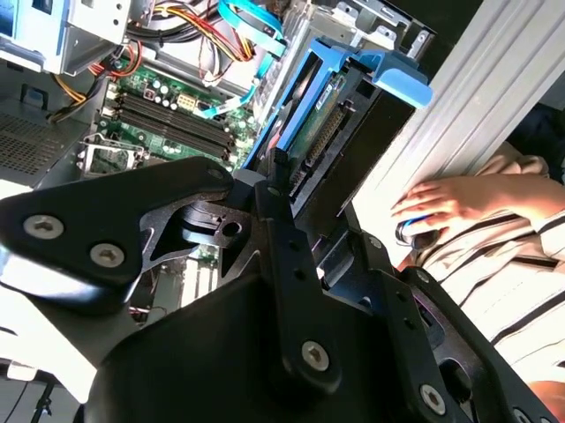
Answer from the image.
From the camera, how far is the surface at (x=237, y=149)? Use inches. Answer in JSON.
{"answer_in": 17.2}
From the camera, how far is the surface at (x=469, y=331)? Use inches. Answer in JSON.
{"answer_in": 3.9}
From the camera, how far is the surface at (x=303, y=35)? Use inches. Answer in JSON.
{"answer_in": 10.2}
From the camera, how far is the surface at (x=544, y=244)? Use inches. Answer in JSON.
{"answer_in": 21.8}
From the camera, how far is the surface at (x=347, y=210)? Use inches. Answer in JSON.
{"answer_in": 5.3}
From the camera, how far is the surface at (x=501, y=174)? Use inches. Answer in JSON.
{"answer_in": 20.9}
